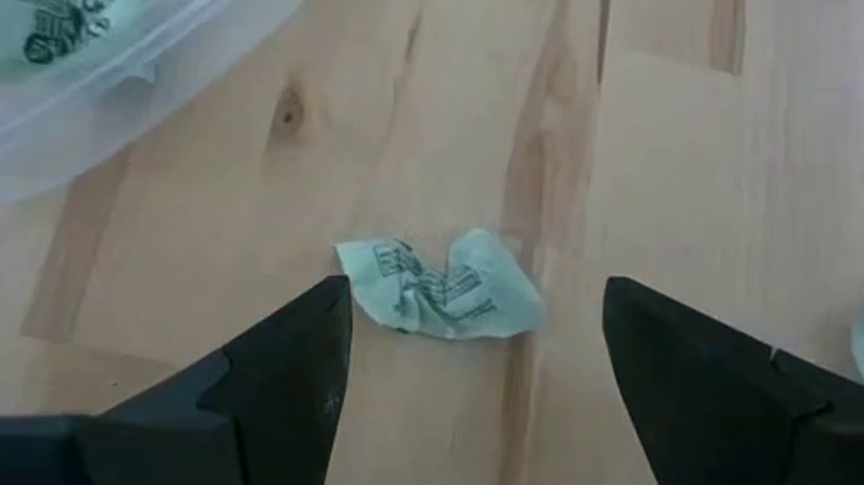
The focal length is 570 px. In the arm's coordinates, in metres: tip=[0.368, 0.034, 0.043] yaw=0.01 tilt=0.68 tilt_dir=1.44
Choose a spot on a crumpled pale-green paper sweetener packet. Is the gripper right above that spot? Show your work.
Crumpled pale-green paper sweetener packet: at (437, 286)
Where the gripper would land: (452, 325)
Error right in the picture ~ -0.003 m
Error up in the picture ~ 0.010 m
Picture right, in the arm's axes = (cos(yaw), sin(yaw)) = (cos(0.01), sin(0.01)) = (1.000, 0.010)
Picture up, in the arm's axes = (-sin(yaw), cos(yaw)) = (-0.010, 1.000)
Move = error right * picture right + error up * picture up = -0.003 * (1.000, 0.010) + 0.010 * (-0.010, 1.000) = (-0.003, 0.010) m
Goal = tip + move = (0.368, 0.034) + (-0.003, 0.010) = (0.365, 0.044) m
Distance to move = sqrt((-0.003)**2 + 0.010**2) = 0.010 m
Lined up (within 0.02 m)? 0.010 < 0.02, so yes
